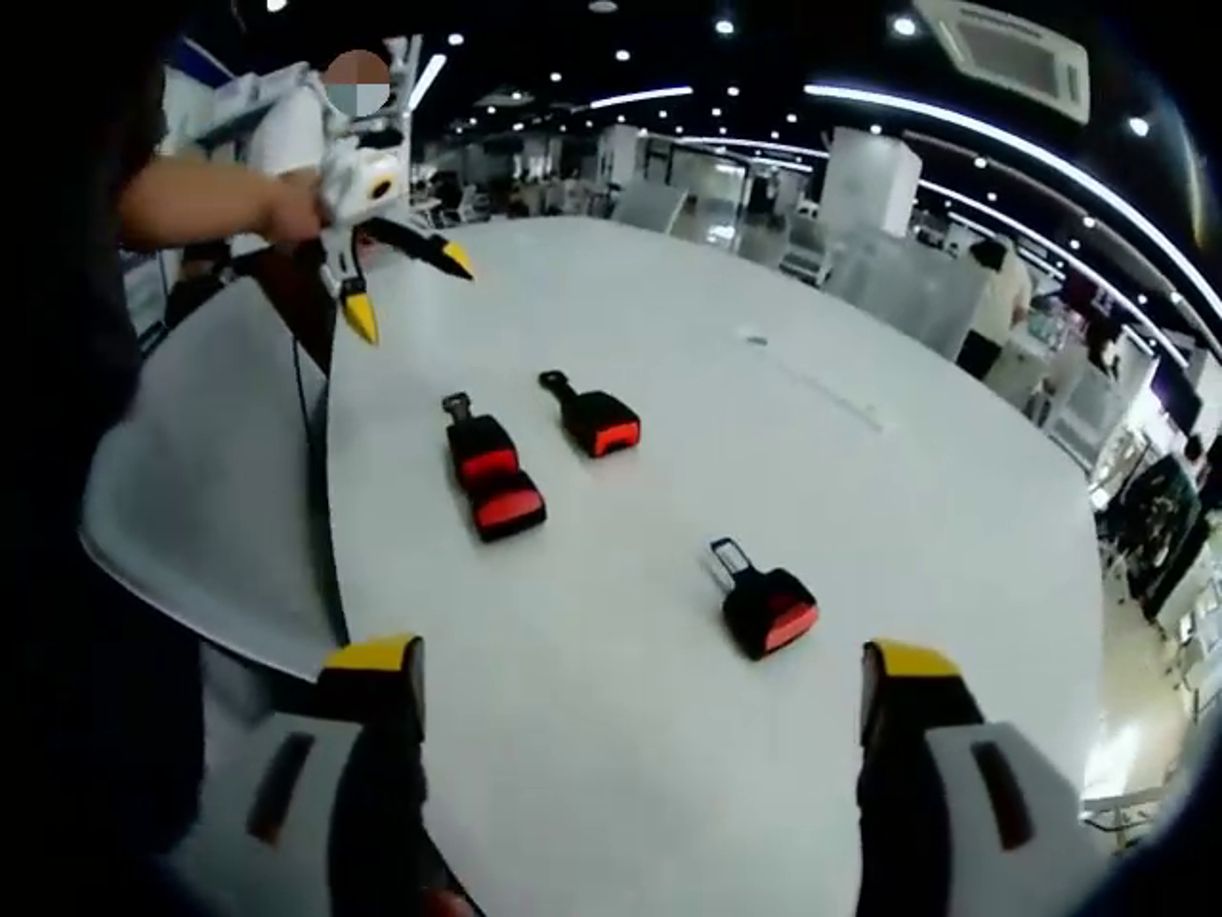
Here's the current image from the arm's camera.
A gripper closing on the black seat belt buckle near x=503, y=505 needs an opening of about 1.9 in.
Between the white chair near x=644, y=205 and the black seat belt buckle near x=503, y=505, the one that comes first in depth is the black seat belt buckle.
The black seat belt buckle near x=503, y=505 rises 1.3 in from the table.
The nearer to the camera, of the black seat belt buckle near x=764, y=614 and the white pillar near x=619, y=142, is the black seat belt buckle.
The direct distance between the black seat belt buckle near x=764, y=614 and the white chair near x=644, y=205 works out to 76.6 in.
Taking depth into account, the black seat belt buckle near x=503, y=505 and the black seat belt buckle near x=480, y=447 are 2.4 in apart.
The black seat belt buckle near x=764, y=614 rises 1.3 in from the table.
